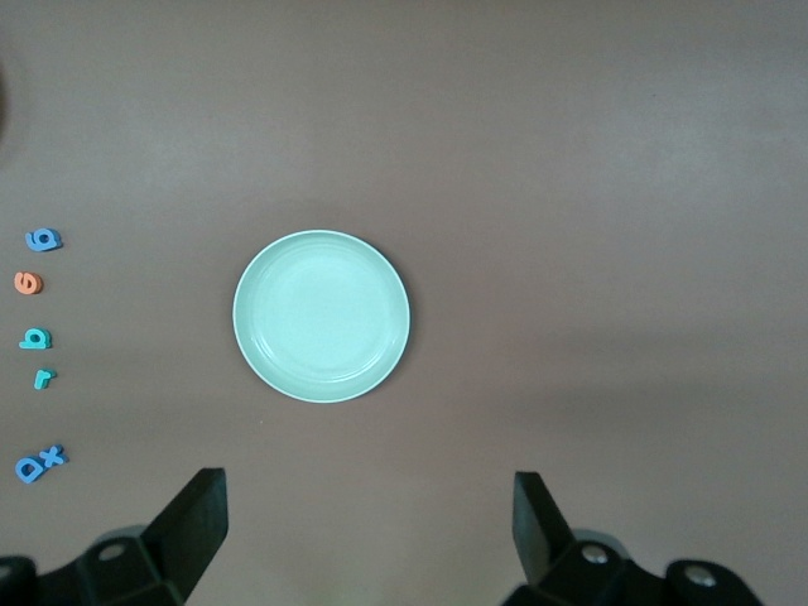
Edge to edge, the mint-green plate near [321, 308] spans twenty centimetres.
